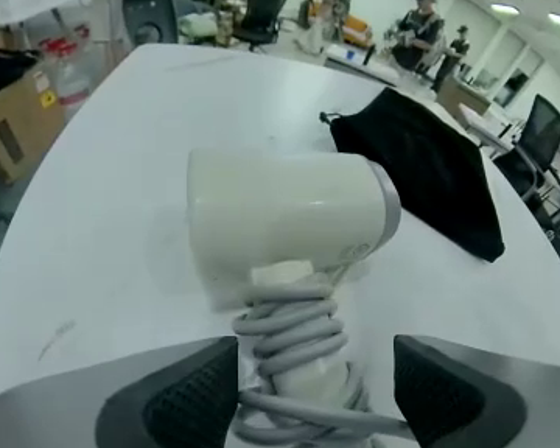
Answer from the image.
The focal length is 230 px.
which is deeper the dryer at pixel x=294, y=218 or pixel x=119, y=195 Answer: pixel x=119, y=195
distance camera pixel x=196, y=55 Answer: 13.4 inches
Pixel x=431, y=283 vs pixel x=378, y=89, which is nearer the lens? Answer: pixel x=431, y=283
